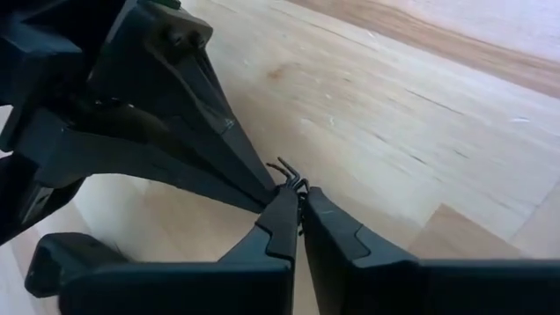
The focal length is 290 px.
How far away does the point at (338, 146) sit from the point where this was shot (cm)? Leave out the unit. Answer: 11.4
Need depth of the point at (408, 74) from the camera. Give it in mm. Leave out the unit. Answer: 106
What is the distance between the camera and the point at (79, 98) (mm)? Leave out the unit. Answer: 98
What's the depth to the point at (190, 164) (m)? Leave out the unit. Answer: 0.109
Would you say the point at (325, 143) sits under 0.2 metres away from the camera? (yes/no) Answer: yes
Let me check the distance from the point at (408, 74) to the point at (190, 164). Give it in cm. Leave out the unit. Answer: 8.8
